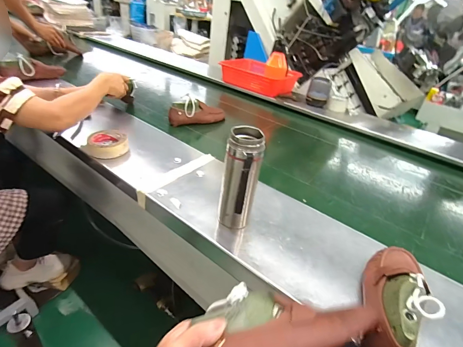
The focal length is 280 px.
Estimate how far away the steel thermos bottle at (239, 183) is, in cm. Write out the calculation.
Edges: (250, 125), (228, 228)
Real size ≈ 20.6 cm
Size in the image = √((250 − 228)² + (228 − 125)²) = 105 px
Distance = focal length × real size / size in the image = 280 × 20.6 / 105 = 54.9 cm
